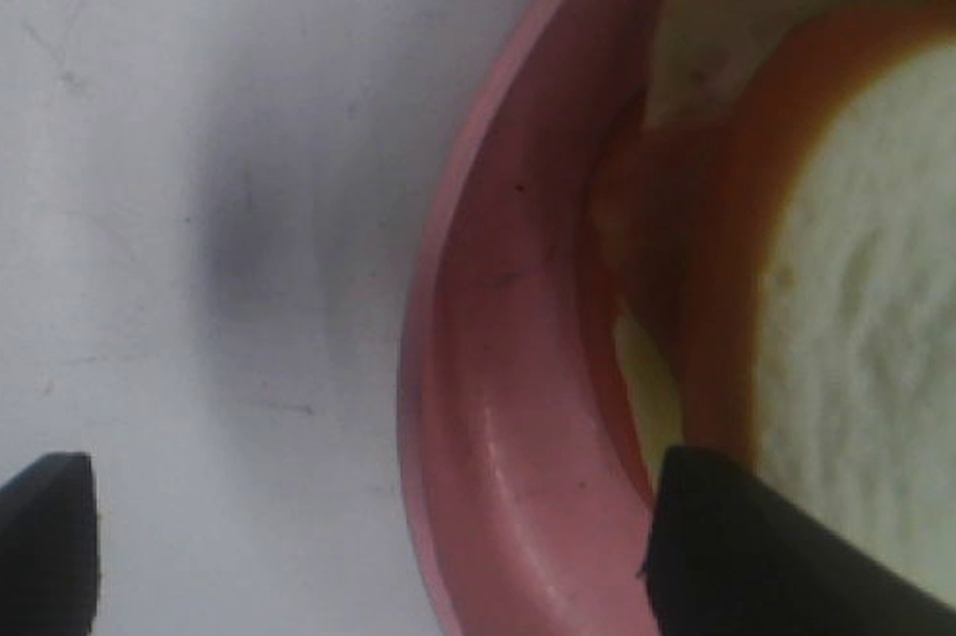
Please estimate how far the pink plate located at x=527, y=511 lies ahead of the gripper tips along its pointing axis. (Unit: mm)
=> I'd say 47 mm.
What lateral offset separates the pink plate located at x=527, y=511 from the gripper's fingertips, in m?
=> Close to 0.028 m to the right.
